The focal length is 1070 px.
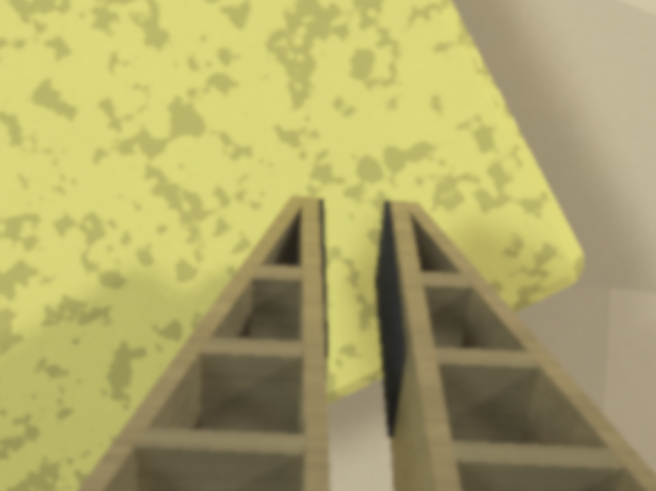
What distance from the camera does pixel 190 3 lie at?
0.132 m

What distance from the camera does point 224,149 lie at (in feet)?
0.448

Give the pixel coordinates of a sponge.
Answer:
(89, 190)

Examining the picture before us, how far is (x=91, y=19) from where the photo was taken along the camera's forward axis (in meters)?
0.133

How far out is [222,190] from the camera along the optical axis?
138 mm

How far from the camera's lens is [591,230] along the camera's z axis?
16.6 centimetres

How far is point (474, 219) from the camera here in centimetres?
13.8
